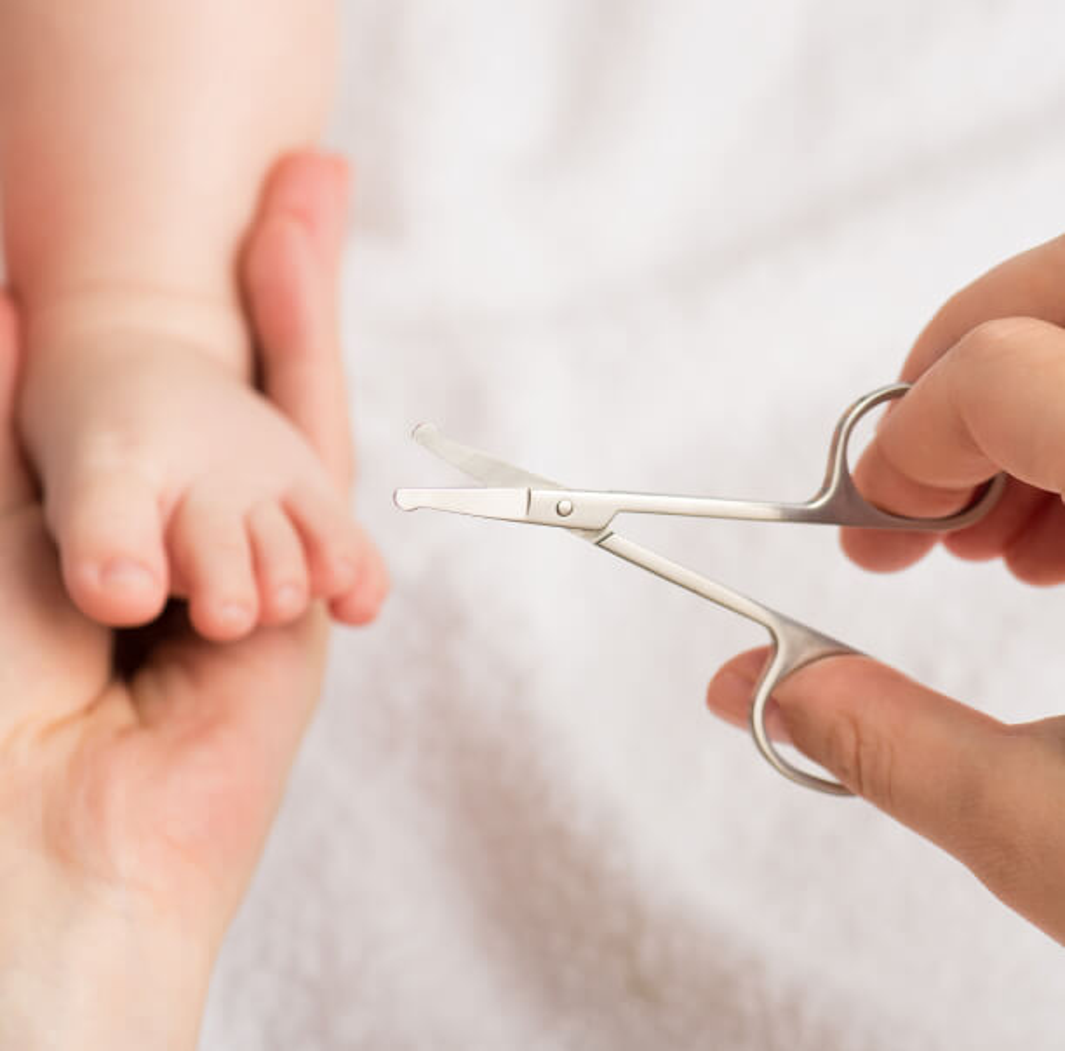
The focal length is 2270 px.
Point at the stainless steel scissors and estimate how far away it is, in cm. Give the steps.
Location: (604, 508)
Opposite edges: (395, 493), (970, 524)
Apparent span = √((970 - 395)² + (524 - 493)²) = 576 px
Physical span ≈ 8.6 cm
Distance = focal length · physical span / apparent span = 2270 · 8.6 / 576 = 33.9 cm
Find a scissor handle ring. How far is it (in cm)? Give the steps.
Location: (869, 514)
Opposite edges: (829, 456), (973, 522)
Apparent span = √((973 - 829)² + (522 - 456)²) = 158 px
Physical span ≈ 2.5 cm
Distance = focal length · physical span / apparent span = 2270 · 2.5 / 158 = 35.9 cm
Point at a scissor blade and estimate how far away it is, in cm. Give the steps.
Location: (477, 461)
Opposite edges: (413, 435), (561, 488)
Apparent span = √((561 - 413)² + (488 - 435)²) = 157 px
Physical span ≈ 2.4 cm
Distance = focal length · physical span / apparent span = 2270 · 2.4 / 157 = 34.7 cm
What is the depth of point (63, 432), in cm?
38.6
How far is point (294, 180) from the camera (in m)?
0.448
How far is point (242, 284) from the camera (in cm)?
44.2
